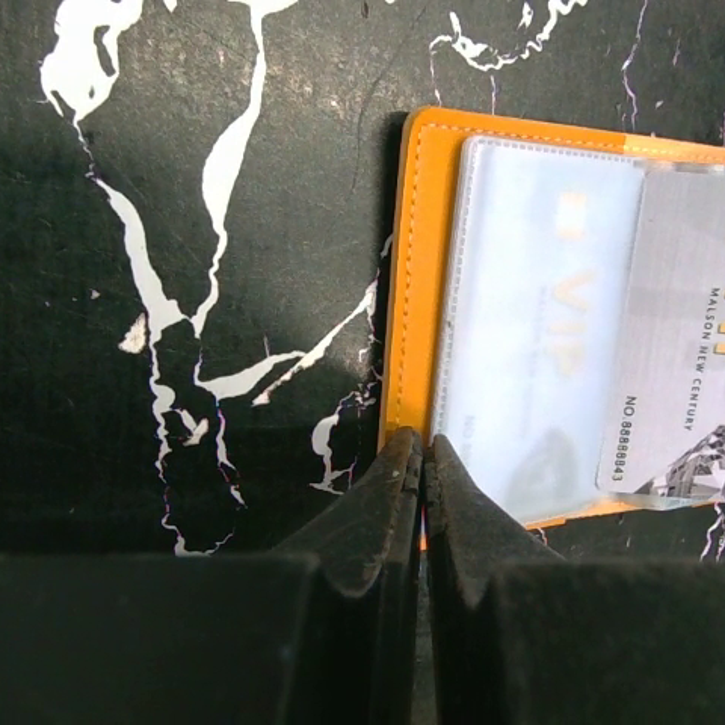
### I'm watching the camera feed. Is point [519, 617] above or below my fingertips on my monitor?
below

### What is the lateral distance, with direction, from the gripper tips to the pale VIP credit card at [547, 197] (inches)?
1.1 in right

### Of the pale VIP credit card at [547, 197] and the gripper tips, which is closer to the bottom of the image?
the gripper tips

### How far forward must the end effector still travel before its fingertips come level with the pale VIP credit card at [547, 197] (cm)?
3.9 cm

